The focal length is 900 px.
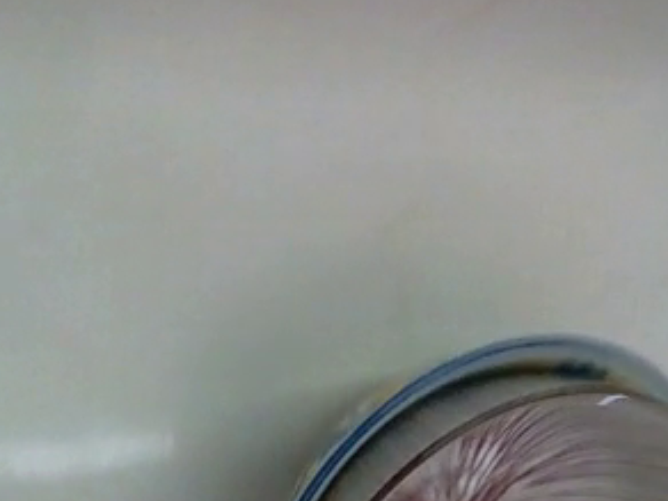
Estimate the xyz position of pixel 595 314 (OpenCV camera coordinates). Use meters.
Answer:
(0.076, 0.019, 0.261)

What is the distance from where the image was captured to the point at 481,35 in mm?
230

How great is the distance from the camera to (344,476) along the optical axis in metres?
0.183

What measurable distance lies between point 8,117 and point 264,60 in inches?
2.33

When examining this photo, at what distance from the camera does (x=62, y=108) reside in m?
0.202

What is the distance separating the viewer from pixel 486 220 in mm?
242

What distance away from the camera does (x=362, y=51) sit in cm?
22.1

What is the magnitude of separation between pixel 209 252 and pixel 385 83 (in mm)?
60

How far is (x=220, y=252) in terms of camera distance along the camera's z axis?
221 mm

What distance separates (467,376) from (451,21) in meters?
0.092

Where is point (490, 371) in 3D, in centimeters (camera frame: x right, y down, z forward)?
(3.3, 2.6, 18.9)

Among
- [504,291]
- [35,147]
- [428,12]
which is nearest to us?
[35,147]

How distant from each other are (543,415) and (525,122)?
0.077 meters

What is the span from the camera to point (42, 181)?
20.4 centimetres

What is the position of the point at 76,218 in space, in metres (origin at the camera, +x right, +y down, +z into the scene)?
(-0.059, -0.007, 0.208)

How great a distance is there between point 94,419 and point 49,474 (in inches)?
0.69

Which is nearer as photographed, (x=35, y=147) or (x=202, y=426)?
(x=35, y=147)

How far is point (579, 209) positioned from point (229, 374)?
10.7 centimetres

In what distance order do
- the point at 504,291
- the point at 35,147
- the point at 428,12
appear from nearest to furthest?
the point at 35,147 < the point at 428,12 < the point at 504,291

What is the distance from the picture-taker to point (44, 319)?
0.211m

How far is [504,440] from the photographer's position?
0.228m

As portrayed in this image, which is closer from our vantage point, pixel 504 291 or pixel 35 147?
pixel 35 147

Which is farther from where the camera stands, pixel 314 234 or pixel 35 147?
pixel 314 234
